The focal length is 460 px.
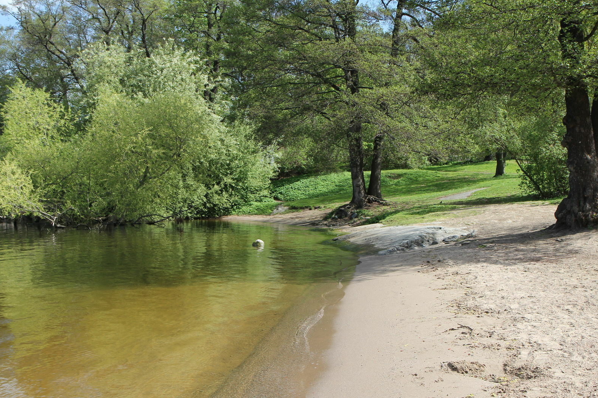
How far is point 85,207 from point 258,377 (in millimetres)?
21491

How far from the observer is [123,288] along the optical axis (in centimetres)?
1051

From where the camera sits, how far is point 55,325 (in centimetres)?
772

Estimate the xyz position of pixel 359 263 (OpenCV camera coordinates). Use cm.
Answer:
(168, 180, 1284)

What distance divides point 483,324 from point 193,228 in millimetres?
21781

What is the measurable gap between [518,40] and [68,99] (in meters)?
32.1

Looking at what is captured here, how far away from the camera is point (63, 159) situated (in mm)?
23972

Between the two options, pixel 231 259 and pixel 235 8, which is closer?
pixel 231 259

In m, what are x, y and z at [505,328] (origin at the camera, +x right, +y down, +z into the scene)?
(2.66, 1.67, 6.00)

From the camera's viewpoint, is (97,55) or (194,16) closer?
(97,55)

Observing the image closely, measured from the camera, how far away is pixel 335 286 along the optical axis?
10.2 metres

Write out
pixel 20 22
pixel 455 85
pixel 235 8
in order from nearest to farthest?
pixel 455 85, pixel 235 8, pixel 20 22

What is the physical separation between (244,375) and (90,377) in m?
1.90

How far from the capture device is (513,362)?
4926 mm

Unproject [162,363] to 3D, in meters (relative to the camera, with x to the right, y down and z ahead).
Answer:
(-1.79, 2.16, 6.07)

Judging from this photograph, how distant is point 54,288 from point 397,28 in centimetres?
2075

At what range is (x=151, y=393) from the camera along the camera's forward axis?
17.2ft

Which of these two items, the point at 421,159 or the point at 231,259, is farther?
the point at 421,159

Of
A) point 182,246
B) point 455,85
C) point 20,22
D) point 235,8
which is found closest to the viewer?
point 455,85

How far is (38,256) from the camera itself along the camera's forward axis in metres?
15.4

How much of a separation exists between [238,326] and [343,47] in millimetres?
16564

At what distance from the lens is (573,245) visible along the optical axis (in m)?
10.8

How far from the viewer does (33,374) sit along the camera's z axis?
5.79 metres
